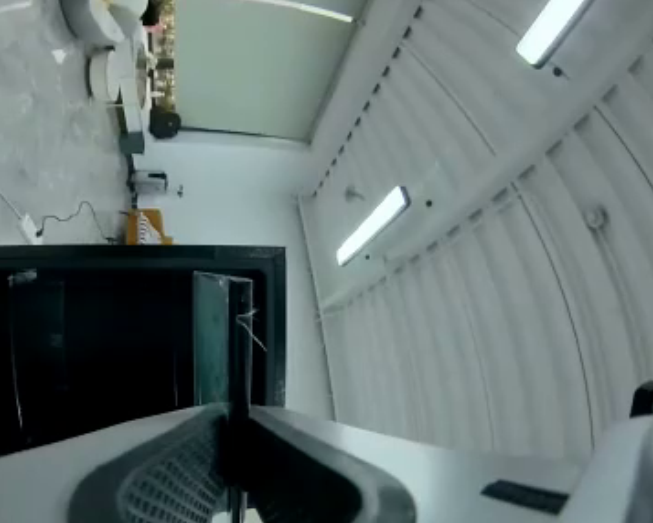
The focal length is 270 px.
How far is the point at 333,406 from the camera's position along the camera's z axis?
3.29m

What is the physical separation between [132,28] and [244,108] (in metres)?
1.66

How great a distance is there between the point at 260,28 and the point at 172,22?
34.15 inches

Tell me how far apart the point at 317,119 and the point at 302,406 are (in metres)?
3.64

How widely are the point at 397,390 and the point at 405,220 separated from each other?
1.61 metres

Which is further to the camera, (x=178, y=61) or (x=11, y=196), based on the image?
(x=178, y=61)

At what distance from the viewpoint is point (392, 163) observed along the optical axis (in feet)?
9.24

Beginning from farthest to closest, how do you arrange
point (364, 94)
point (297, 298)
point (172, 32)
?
point (297, 298)
point (364, 94)
point (172, 32)

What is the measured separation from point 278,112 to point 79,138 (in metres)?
2.40

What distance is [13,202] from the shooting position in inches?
28.33

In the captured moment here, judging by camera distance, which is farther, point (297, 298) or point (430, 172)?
point (297, 298)

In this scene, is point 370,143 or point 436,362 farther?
point 370,143

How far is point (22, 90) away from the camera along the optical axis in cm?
68.1

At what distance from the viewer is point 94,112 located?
163.4 centimetres

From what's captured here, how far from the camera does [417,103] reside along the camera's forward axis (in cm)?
245.0

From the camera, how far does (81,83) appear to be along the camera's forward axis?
1314 mm

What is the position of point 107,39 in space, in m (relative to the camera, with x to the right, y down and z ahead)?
(-1.351, -1.612, 1.208)

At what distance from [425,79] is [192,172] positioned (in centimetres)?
292.4

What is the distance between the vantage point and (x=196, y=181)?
11.615 feet

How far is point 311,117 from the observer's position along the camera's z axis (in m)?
3.46

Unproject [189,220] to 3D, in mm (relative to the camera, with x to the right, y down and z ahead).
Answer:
(-1820, -587, 3409)

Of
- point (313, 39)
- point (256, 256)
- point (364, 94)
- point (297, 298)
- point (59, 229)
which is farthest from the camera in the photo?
point (297, 298)

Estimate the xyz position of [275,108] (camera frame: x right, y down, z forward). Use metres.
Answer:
(-0.535, -1.900, 3.189)
